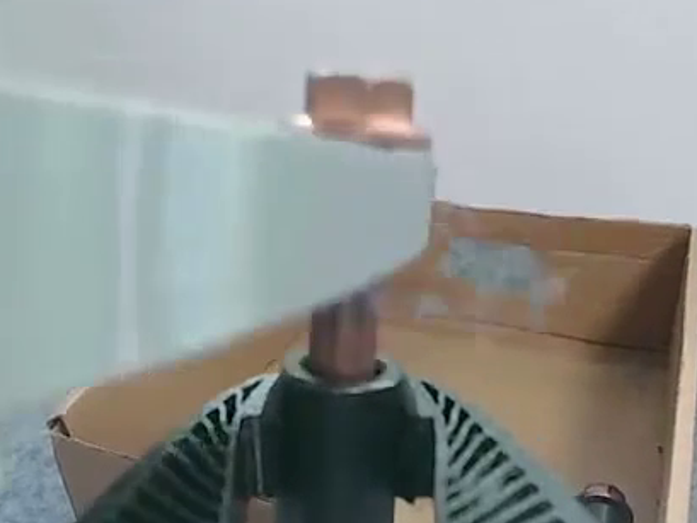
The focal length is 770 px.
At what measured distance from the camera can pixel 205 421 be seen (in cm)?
11.1

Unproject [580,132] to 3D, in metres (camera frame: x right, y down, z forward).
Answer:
(0.137, -0.077, 0.444)

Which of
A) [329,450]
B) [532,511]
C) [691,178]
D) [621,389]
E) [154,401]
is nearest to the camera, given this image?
[532,511]

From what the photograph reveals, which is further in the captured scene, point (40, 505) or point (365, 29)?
point (365, 29)

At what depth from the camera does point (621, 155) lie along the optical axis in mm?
440

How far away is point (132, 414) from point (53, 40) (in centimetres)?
41.0

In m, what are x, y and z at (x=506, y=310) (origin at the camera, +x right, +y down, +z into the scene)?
(0.079, 0.025, 0.380)

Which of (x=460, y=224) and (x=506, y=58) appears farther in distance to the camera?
(x=506, y=58)

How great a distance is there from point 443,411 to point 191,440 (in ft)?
0.12

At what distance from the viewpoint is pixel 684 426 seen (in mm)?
196

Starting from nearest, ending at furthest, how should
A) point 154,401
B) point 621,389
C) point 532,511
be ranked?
point 532,511 → point 154,401 → point 621,389

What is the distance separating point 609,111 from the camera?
1.414ft

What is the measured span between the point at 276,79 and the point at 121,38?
12.2 centimetres

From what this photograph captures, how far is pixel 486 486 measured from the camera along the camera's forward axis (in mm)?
96

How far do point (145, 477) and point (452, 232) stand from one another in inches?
11.38

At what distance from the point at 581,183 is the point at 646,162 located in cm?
4.1

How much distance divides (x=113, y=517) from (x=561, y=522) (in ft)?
0.17

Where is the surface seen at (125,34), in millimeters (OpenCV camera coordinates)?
(-154, -158, 555)

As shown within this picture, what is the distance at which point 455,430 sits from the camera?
0.356 ft

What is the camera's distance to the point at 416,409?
0.12 meters

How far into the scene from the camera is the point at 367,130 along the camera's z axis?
0.10 meters

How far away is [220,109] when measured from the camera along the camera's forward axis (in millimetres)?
551

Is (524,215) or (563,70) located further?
(563,70)
